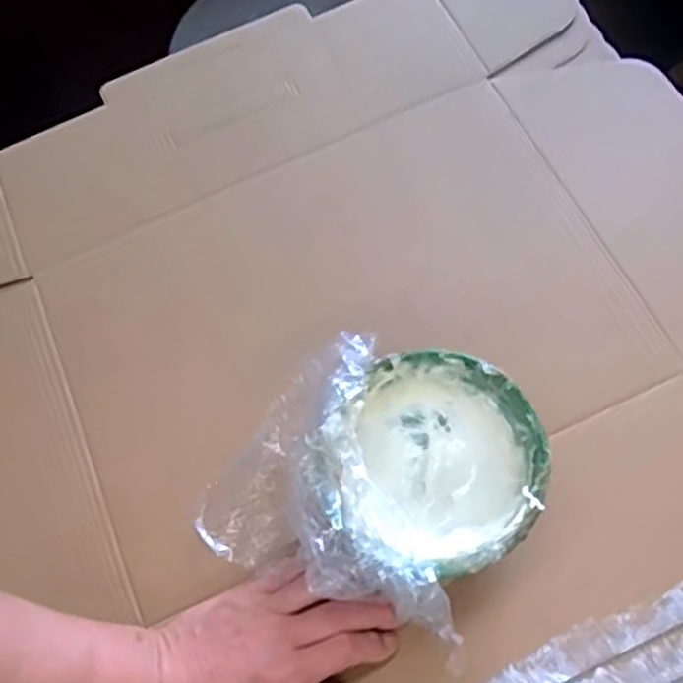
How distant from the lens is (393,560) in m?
0.407

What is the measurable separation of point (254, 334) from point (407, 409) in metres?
0.242

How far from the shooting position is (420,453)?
19.32 inches

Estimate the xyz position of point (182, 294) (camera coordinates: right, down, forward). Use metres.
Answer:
(-0.139, -0.041, 0.639)

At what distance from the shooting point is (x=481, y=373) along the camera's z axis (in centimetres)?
44.6

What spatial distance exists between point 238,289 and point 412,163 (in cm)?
19.0

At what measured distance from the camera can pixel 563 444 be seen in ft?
1.604

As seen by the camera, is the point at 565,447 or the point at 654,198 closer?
the point at 565,447

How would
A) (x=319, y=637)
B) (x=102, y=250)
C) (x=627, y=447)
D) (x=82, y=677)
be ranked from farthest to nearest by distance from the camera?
(x=102, y=250), (x=627, y=447), (x=319, y=637), (x=82, y=677)

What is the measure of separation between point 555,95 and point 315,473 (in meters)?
0.396

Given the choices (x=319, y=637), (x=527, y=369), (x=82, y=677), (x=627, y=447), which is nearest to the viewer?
(x=82, y=677)

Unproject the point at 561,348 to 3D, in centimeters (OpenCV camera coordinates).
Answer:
(18.7, 0.6, 62.0)

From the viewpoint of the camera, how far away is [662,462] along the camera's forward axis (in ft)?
1.584

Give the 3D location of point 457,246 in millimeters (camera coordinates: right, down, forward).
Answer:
(101, -83, 637)

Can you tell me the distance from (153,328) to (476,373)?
325 mm

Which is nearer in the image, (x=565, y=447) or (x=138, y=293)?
(x=565, y=447)

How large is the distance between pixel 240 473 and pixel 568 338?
0.977 feet

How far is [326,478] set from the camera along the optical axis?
42.9 cm

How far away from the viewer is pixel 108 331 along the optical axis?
63.6 cm

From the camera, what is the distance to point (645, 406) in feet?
1.614

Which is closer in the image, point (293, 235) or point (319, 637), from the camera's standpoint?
point (319, 637)

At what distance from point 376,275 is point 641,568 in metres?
0.328

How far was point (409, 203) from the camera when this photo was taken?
63.0 centimetres
